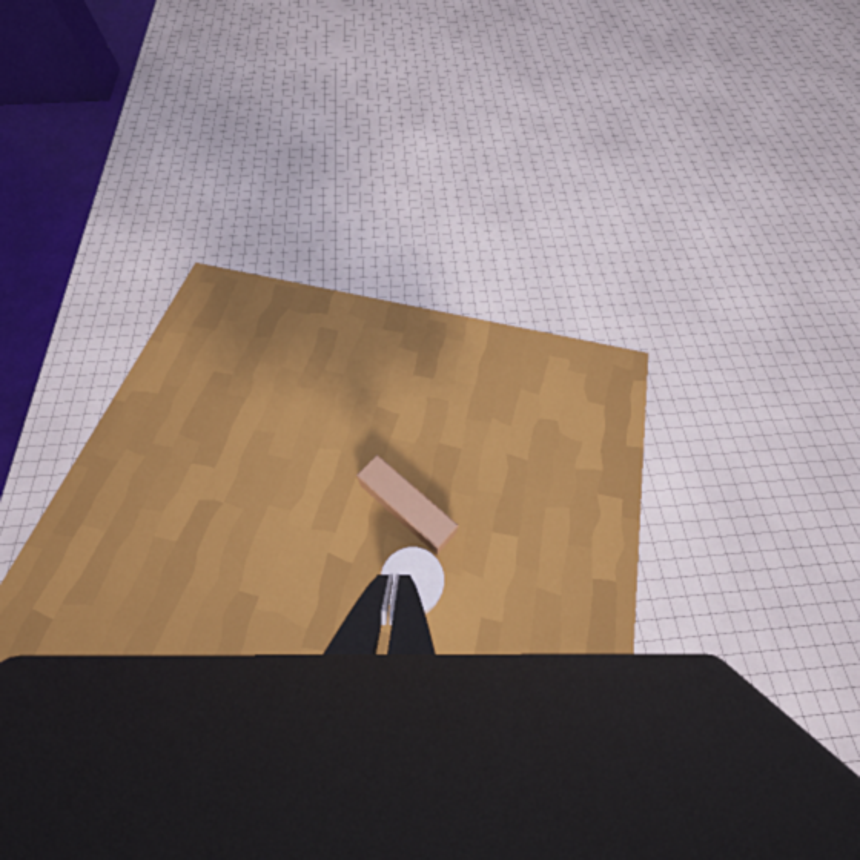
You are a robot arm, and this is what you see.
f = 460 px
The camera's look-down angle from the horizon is 65°.
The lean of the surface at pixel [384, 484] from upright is 89°.
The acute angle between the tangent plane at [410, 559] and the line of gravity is 90°.
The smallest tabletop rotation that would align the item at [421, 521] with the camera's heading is 50°.
